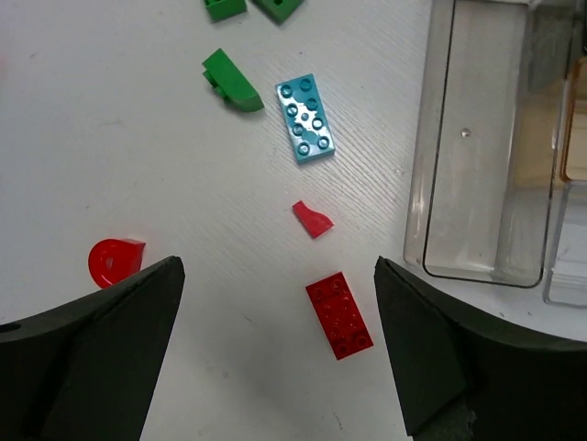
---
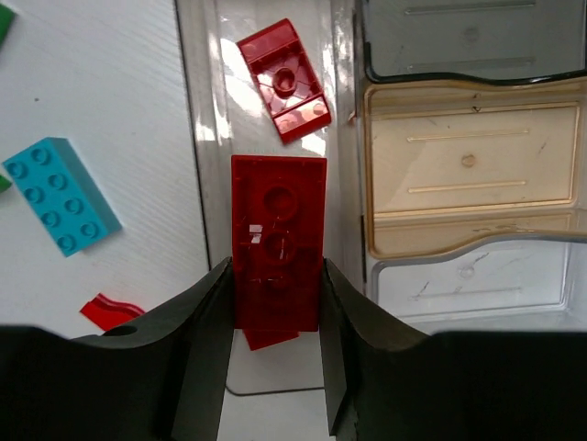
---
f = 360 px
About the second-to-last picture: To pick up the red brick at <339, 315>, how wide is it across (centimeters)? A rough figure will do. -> Looks like 3 cm.
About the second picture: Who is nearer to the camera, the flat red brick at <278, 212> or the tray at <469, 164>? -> The flat red brick sits closer.
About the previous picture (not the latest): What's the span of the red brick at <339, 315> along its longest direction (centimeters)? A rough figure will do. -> 6 cm.
